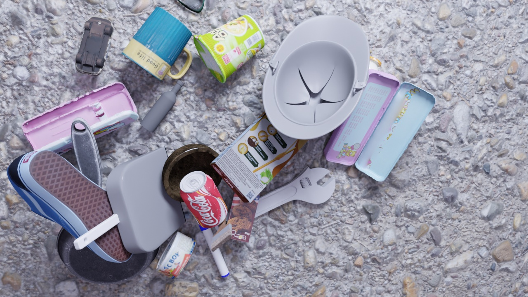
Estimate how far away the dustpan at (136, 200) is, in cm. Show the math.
Endpoints: (164, 147), (76, 249)
True size ~ 23.1 cm
Size in pixels = sqrt((164 - 76)**2 + (249 - 147)**2) = 135 px
Focal length ~ 380 px
Distance = focal length * true size / size in pixels = 380 * 23.1 / 135 = 65.0 cm
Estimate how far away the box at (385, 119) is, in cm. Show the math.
Endpoints: (409, 82), (358, 169)
True size ~ 20.2 cm
Size in pixels = sqrt((409 - 358)**2 + (169 - 82)**2) = 101 px
Distance = focal length * true size / size in pixels = 380 * 20.2 / 101 = 76.0 cm
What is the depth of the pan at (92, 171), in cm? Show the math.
Endpoints: (70, 126), (149, 265)
True size ~ 28.8 cm
Size in pixels = sqrt((149 - 70)**2 + (265 - 126)**2) = 160 px
Distance = focal length * true size / size in pixels = 380 * 28.8 / 160 = 68.4 cm
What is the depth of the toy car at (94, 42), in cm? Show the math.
Endpoints: (101, 18), (86, 73)
True size ~ 10.6 cm
Size in pixels = sqrt((101 - 86)**2 + (73 - 18)**2) = 57 px
Distance = focal length * true size / size in pixels = 380 * 10.6 / 57 = 70.7 cm
